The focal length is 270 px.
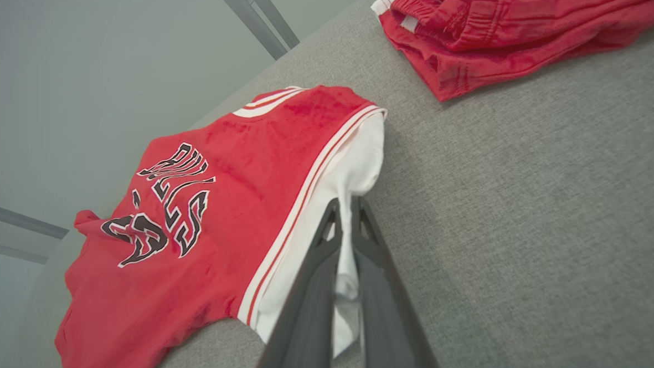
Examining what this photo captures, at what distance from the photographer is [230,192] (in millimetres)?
221

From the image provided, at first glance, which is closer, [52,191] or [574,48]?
[574,48]

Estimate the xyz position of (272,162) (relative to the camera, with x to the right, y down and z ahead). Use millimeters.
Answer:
(-41, -16, 205)

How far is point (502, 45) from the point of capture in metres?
0.156

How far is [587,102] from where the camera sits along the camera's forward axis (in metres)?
0.135

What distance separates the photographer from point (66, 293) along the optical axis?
14.32 inches

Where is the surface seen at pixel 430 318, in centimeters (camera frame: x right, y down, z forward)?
(5.1, 6.6, 13.2)

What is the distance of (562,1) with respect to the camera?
5.26 inches

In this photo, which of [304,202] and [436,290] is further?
[304,202]

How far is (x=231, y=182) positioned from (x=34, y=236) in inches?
43.78

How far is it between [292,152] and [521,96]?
0.148 m

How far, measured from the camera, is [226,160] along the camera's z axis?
235 mm

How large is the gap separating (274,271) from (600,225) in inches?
6.44

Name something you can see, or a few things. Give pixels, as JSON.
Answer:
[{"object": "white fabric", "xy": [346, 261]}]

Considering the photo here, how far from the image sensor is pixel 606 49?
0.140m

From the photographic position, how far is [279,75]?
0.337 metres

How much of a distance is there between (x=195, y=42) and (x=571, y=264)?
742 mm

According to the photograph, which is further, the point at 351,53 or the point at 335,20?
the point at 335,20
